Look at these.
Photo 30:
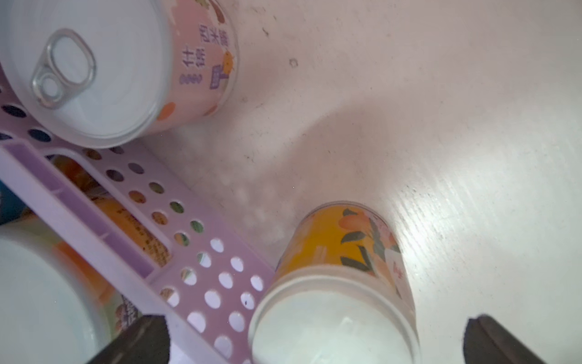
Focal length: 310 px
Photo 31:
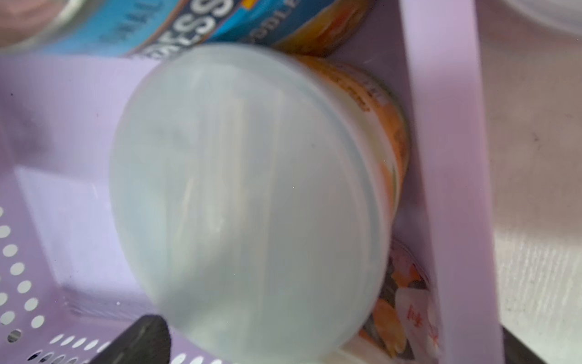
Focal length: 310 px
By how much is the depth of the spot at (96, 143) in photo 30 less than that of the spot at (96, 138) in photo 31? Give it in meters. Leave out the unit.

0.091

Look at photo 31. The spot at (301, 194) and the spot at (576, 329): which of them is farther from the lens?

spot at (576, 329)

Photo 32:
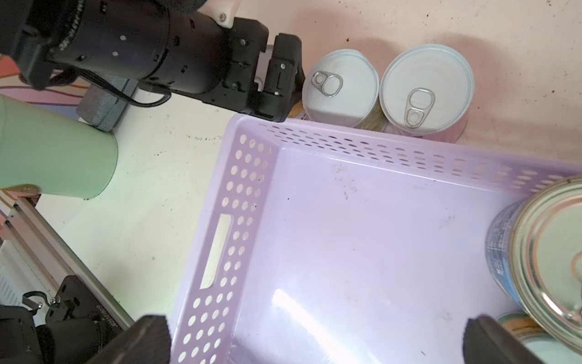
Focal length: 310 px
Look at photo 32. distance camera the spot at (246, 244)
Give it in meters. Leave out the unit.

0.351

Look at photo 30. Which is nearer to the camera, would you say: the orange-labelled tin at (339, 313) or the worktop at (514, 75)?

orange-labelled tin

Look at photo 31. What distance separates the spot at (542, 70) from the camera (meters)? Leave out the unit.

0.106

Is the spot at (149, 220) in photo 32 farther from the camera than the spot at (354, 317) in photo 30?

Yes

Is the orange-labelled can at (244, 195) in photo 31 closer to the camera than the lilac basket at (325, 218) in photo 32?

Yes

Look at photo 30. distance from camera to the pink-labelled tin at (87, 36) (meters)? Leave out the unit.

0.125

